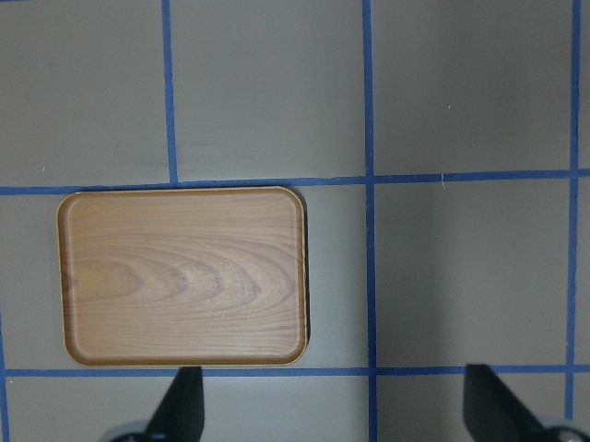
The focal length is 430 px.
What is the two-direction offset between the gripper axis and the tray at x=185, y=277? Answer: left: 15.4 cm, then down: 5.2 cm
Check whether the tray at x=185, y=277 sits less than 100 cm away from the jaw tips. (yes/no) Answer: yes
